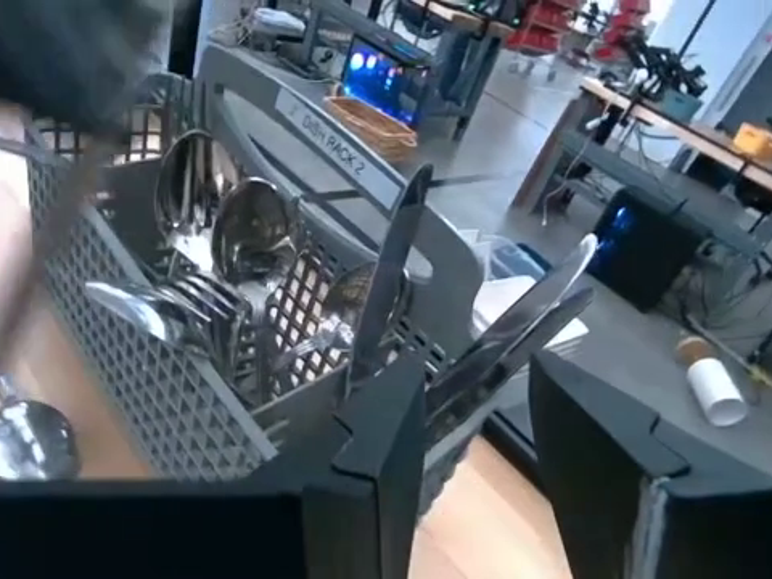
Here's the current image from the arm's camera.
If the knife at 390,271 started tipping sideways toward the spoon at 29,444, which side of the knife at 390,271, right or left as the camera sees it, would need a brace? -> Left
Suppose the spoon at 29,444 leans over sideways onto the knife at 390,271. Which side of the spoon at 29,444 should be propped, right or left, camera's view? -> Right
